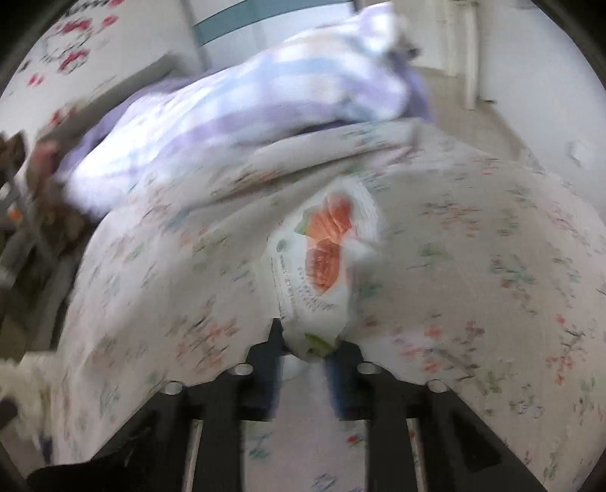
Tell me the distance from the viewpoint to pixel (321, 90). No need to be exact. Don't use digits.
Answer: Thirteen centimetres
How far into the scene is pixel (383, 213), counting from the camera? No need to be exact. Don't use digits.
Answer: Sixteen centimetres
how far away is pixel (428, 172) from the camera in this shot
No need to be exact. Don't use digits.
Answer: Eighteen centimetres
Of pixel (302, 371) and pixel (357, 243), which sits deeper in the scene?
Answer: Pixel (302, 371)
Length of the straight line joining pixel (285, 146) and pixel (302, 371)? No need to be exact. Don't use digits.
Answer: Fifteen centimetres
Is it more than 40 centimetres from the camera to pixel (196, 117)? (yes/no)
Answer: No
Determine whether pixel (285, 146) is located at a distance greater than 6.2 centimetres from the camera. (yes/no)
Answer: Yes
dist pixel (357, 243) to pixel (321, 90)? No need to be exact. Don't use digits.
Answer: Twelve centimetres
